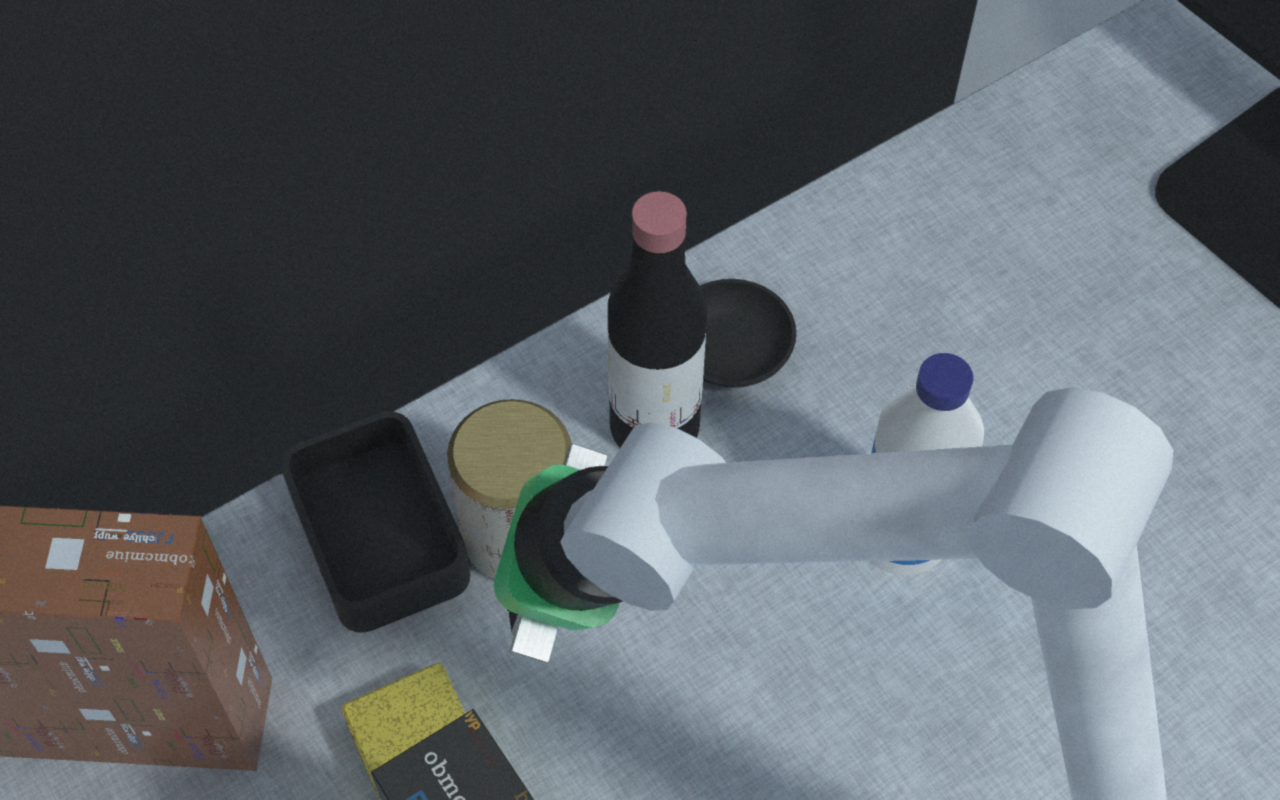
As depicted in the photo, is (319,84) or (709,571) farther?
(319,84)

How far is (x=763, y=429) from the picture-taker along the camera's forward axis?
1.199 meters

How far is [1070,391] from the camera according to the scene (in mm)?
656

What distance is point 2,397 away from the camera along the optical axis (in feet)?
4.980

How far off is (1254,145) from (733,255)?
0.391 m

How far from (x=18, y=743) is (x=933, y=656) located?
549 mm

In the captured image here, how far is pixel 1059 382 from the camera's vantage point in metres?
1.219

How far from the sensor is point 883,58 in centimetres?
194.9

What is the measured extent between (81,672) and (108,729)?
85mm

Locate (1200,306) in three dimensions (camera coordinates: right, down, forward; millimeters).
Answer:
(388, -65, 1251)

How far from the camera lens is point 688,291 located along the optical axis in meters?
1.054

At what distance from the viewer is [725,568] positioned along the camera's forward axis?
1147 mm

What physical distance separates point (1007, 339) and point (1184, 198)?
177mm

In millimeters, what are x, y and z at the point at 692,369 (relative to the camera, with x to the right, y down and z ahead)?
(32, -19, 1105)

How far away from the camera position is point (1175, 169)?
1300 mm

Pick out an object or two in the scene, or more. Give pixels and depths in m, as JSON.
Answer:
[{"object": "bowl", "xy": [745, 333], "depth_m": 1.234}, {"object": "tray", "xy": [376, 521], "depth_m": 1.159}]

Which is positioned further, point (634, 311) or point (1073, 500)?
point (634, 311)

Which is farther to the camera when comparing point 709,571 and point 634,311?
point 709,571
